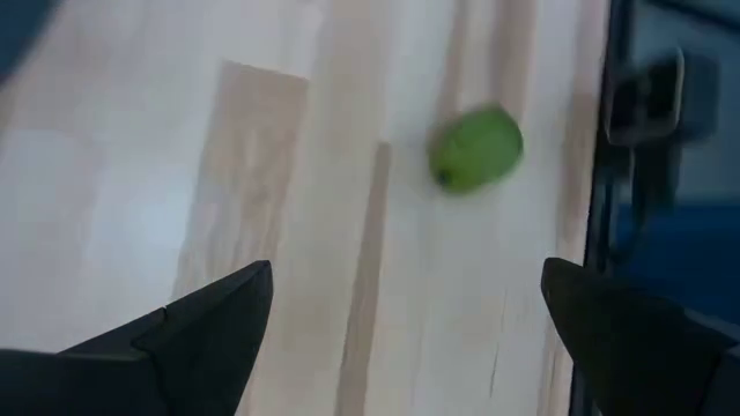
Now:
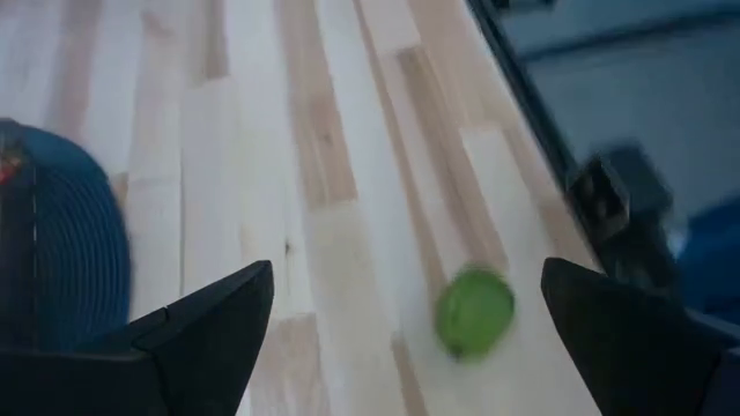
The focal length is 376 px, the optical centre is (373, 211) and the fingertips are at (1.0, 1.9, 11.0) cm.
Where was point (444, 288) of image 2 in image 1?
[452, 116]
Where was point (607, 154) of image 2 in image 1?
[688, 57]
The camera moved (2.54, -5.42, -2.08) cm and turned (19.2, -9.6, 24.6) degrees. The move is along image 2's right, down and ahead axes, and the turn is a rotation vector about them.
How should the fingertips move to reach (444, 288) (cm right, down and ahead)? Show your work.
Same point in image 1: (452, 116)
Lens distortion: small
With the camera's turn undone = (452, 116) rotated by (-19.2, 9.6, -24.6) degrees = (494, 202)
Disparity in y = 202 - 288 = -86 px
Pixels from centre = 202 - 211 = -9 px
Depth = (focal length * move down - pixels from centre * move ahead) / disparity = (376 * (-5.42) - (-9) * (-2.08)) / (-86) = (-2037.92 - 18.72) / (-86) = -2056.64 / (-86) = 23.9 cm
Right of the camera = (x - centre x) * depth / focal length = (444 - 373) * 23.9 / 376 = 4.5 cm
Down from the camera = (y - centre y) * depth / focal length = (288 - 211) * 23.9 / 376 = 4.9 cm
Offset = (right, down, depth) - fingertips = (4.5, 4.9, 23.9) - (1.0, 1.9, 11.0) = (3.5, 3.0, 12.9) cm
Between the fingers? no
